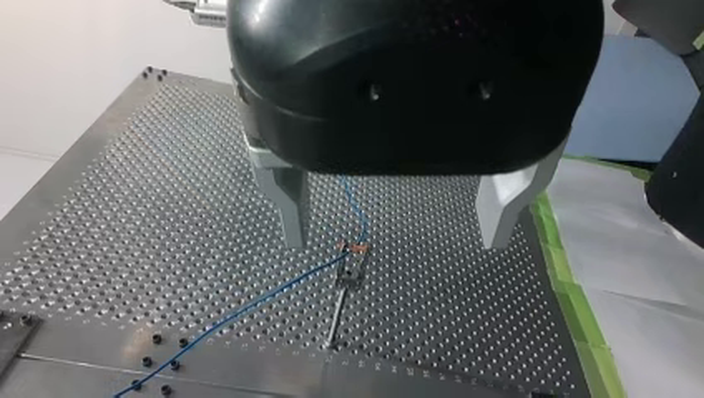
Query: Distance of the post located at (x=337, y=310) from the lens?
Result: 0.581 m
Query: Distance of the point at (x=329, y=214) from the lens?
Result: 0.811 m
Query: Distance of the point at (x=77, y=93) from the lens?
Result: 1.636 m
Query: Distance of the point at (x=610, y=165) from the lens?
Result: 1.155 m
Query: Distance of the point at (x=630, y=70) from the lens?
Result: 1.339 m
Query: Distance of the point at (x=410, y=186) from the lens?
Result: 0.922 m
